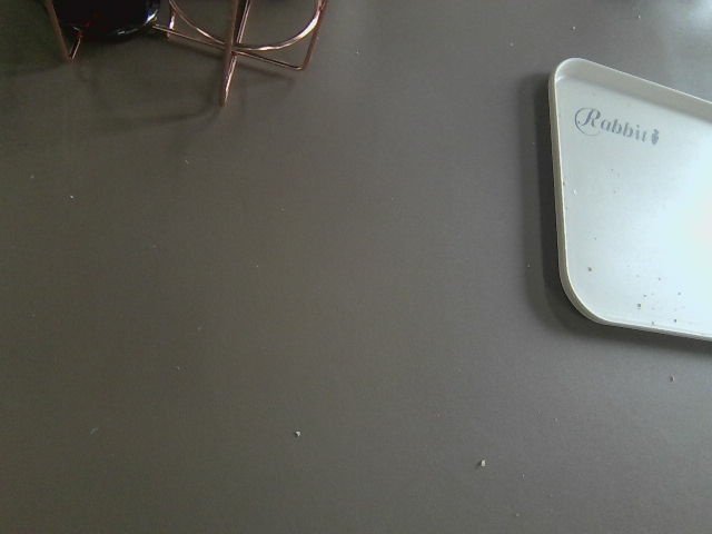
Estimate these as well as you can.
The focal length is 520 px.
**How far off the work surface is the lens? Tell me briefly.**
It's 28.8 centimeters up.

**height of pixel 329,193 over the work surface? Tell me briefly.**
It's 0.0 centimeters up.

